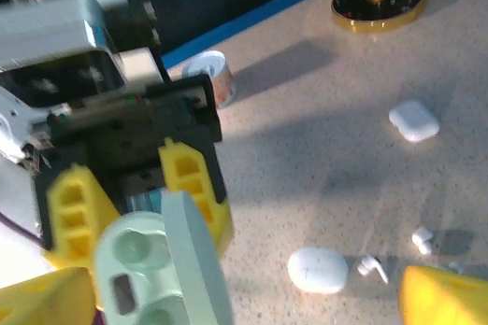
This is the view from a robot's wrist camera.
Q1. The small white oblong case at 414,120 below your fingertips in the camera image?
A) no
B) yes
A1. A)

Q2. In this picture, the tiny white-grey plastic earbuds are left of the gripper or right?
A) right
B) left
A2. A)

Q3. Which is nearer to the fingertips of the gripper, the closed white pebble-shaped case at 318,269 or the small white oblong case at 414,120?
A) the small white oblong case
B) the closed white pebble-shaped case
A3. B)

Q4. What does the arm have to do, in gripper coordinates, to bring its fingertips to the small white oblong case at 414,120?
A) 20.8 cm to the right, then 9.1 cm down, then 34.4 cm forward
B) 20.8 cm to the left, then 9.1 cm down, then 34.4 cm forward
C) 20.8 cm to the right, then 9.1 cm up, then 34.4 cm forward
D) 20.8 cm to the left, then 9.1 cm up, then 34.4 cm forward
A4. A)

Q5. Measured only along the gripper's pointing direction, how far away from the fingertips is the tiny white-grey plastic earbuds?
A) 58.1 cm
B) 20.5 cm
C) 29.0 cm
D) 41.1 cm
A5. B)

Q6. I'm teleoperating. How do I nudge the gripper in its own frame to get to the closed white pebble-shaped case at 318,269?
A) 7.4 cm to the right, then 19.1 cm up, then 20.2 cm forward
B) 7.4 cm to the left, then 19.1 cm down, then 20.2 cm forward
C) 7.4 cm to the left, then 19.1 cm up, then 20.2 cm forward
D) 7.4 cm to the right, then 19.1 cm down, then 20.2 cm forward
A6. D)

